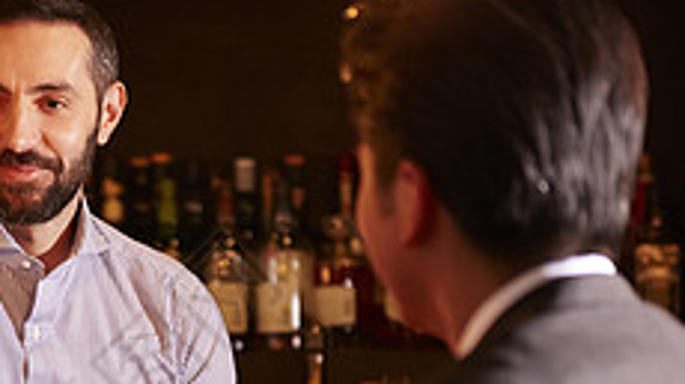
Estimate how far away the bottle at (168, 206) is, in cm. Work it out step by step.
Endpoints: (164, 152), (168, 255)
Real span ≈ 20.4 cm
Span in the image = √((168 − 164)² + (255 − 152)²) = 103 px
Focal length ≈ 1710 px
Distance = focal length × real span / span in the image = 1710 × 20.4 / 103 = 338.7 cm
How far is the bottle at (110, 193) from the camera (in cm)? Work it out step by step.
Endpoints: (112, 158), (116, 227)
Real span ≈ 13.4 cm
Span in the image = √((116 − 112)² + (227 − 158)²) = 69 px
Distance = focal length × real span / span in the image = 1710 × 13.4 / 69 = 332.1 cm
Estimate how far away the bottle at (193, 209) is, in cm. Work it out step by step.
Endpoints: (195, 160), (195, 271)
Real span ≈ 22.1 cm
Span in the image = 271 − 160 = 111 px
Distance = focal length × real span / span in the image = 1710 × 22.1 / 111 = 340.5 cm
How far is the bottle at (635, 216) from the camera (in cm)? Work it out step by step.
Endpoints: (650, 155), (626, 277)
Real span ≈ 24.9 cm
Span in the image = √((650 − 626)² + (277 − 155)²) = 124 px
Distance = focal length × real span / span in the image = 1710 × 24.9 / 124 = 343.4 cm
